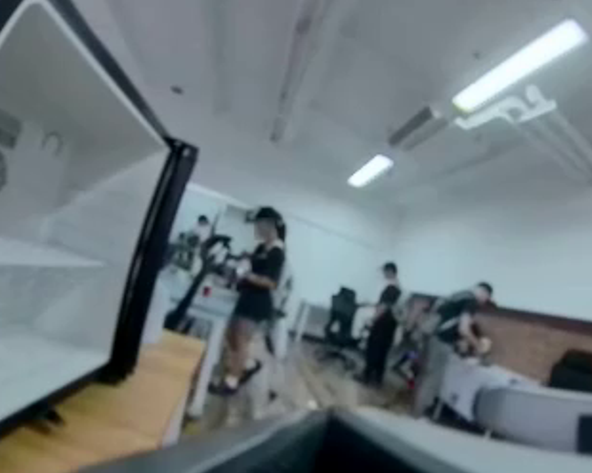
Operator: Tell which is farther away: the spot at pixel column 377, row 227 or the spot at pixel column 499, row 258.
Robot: spot at pixel column 377, row 227
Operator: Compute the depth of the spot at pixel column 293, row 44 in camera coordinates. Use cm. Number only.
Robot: 287
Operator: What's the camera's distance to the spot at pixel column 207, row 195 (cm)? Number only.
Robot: 484
